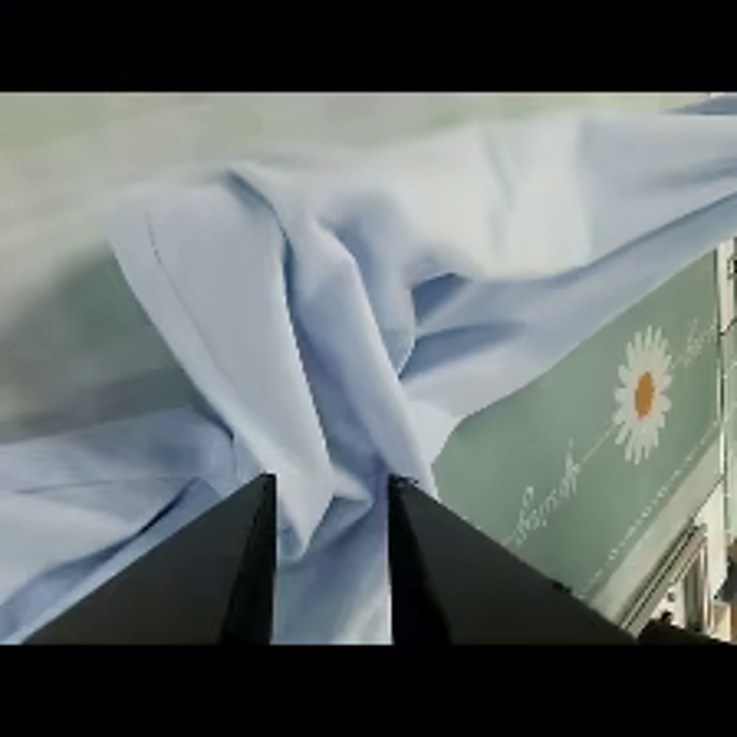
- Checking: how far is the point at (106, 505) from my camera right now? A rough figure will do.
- Approx. 32 cm
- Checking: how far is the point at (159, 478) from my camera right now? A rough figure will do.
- Approx. 33 cm
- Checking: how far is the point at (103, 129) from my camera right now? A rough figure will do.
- Approx. 30 cm
